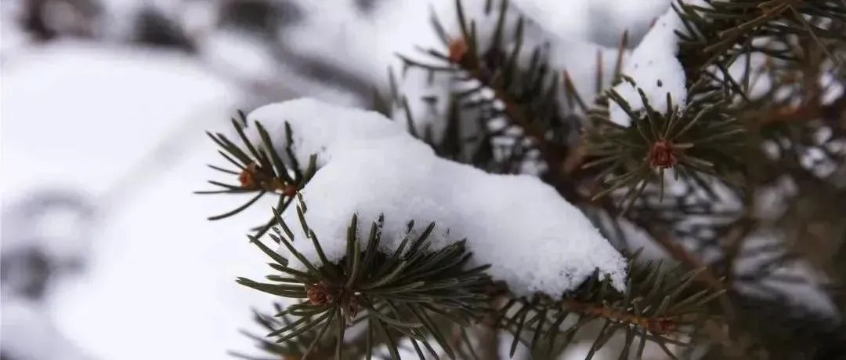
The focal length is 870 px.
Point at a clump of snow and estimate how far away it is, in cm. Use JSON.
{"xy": [436, 196], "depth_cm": 21.0}
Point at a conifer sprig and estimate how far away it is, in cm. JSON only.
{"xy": [259, 169], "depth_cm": 21.6}
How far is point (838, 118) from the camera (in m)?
0.26
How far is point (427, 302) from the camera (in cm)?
19.2
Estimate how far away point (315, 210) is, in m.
0.19
